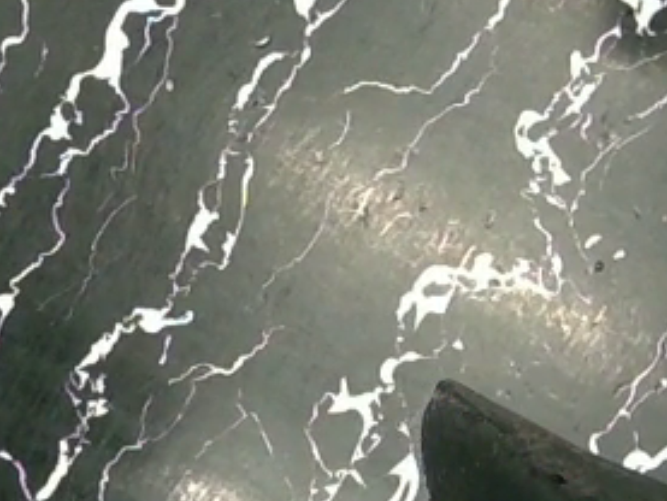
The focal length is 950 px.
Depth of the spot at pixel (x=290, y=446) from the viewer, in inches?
14.4 inches

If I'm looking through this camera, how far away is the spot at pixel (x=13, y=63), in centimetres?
34.0 centimetres

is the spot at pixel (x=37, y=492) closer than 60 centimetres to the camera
Yes

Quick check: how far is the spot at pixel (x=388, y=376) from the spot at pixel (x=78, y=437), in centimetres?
12.1 centimetres

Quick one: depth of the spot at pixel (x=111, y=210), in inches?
13.7 inches

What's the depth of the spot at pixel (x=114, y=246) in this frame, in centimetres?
34.9 centimetres

